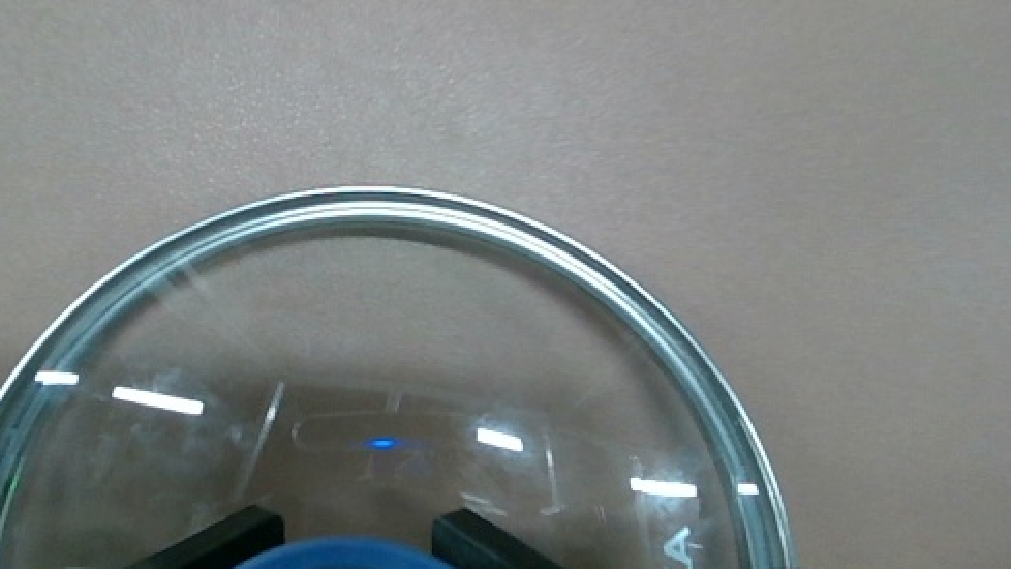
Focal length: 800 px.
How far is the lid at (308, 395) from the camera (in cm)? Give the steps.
Real size ≈ 16.0 cm
Edges: (1, 394), (735, 398)
Size in pixels = √((735 − 1)² + (398 − 394)²) = 734 px
Depth = focal length × real size / size in pixels = 800 × 16.0 / 734 = 17.4 cm
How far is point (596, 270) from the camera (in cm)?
18.3
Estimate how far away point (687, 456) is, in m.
0.181
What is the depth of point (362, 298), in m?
0.180
